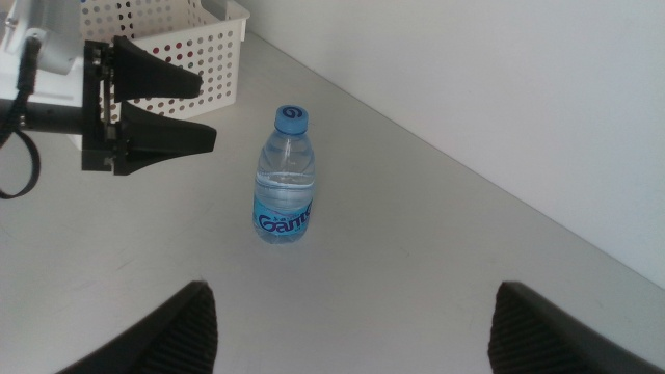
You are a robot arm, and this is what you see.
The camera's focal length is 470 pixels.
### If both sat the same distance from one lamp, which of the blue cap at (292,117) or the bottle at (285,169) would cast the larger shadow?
The bottle.

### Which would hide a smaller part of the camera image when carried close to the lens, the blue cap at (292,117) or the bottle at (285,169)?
The blue cap.

